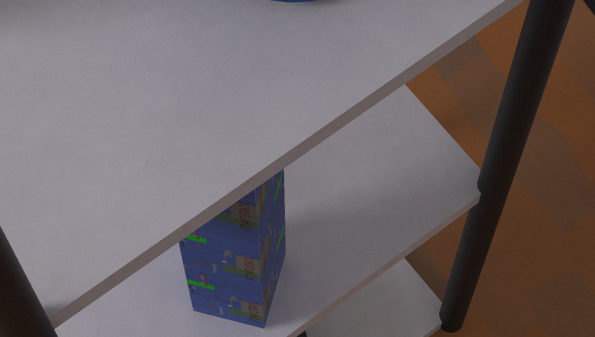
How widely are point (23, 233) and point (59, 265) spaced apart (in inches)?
0.75

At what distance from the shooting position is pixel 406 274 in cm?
103.8

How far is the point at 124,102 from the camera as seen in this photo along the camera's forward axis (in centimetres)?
56.4

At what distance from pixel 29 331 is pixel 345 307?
1.787 ft

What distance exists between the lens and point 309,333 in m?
1.021

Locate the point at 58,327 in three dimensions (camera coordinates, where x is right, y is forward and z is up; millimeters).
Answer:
(-128, 775, -85)

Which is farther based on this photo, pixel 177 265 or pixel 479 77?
pixel 479 77

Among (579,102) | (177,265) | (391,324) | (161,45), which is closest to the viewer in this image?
(161,45)

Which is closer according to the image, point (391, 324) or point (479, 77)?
point (391, 324)

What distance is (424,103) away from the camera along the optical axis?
110.7 cm

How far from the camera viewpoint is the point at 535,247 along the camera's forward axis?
106.1 centimetres

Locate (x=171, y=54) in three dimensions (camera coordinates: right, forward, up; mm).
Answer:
(-50, 573, 45)

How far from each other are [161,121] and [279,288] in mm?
242

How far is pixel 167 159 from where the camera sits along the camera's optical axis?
1.819 ft

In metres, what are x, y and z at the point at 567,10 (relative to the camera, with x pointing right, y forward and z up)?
(0.114, 0.614, 0.067)

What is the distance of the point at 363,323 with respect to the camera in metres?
1.024

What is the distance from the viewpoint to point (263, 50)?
573 millimetres

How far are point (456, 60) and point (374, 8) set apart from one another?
0.550 m

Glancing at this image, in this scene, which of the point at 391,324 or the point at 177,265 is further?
the point at 391,324

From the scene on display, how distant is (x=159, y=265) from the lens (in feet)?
2.589

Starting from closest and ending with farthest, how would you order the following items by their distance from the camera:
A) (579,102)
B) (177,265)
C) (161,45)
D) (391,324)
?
1. (161,45)
2. (177,265)
3. (391,324)
4. (579,102)

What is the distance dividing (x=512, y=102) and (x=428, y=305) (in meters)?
0.356

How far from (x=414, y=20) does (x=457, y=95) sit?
53.7 centimetres
